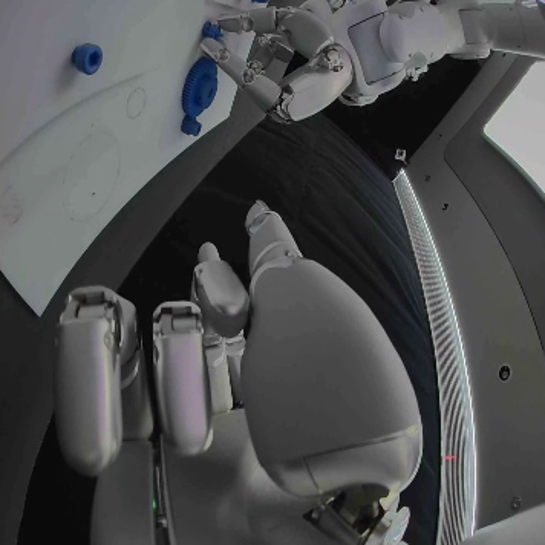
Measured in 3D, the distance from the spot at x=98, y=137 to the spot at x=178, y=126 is 4.3 inches.
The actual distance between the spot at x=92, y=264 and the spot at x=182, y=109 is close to 6.8 inches.
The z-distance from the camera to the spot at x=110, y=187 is 5.9 inches.
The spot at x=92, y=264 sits 7.1 inches from the camera.
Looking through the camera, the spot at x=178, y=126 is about 8.0 inches away.
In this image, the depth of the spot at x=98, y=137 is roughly 4.4 inches.
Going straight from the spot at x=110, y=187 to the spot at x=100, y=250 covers 2.9 inches.
